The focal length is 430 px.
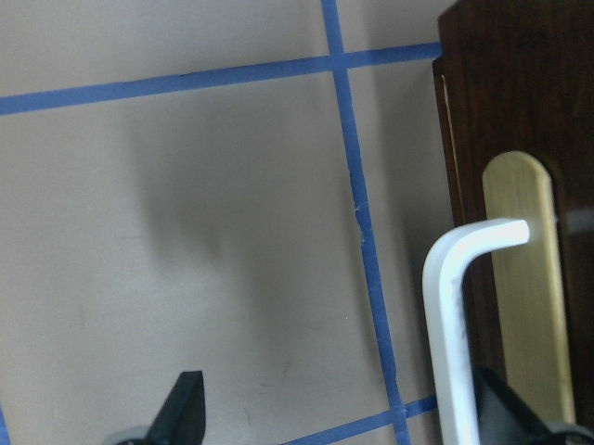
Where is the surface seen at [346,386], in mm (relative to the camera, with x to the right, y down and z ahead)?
(30, 116, 306)

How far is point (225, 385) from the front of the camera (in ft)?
0.943

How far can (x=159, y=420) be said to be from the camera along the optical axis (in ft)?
0.382

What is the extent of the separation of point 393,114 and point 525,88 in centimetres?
10.8

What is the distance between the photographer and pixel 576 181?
0.169 metres

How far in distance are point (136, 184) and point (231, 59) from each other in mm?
95

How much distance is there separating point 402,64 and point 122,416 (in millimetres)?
291

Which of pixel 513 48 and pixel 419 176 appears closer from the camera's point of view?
pixel 513 48

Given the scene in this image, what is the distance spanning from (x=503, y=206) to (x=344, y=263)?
12.0 centimetres

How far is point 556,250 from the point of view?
176 millimetres

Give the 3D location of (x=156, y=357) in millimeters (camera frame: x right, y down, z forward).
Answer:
(-94, 86, 276)

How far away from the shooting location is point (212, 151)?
26.7 centimetres

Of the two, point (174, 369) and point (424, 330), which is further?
point (424, 330)

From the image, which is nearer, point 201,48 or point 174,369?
point 201,48

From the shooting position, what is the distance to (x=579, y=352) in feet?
0.568

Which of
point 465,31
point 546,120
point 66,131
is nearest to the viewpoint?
point 546,120

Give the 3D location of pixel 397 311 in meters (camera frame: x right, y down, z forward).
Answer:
(0.066, 0.064, 0.307)

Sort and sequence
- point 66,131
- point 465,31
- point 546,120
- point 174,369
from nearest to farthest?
point 546,120, point 465,31, point 66,131, point 174,369

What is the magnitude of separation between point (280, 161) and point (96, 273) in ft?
0.432

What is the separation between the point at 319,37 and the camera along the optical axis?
0.272m

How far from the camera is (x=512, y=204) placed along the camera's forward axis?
0.193m

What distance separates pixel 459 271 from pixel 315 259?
12.6 centimetres

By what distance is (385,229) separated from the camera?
0.298 m
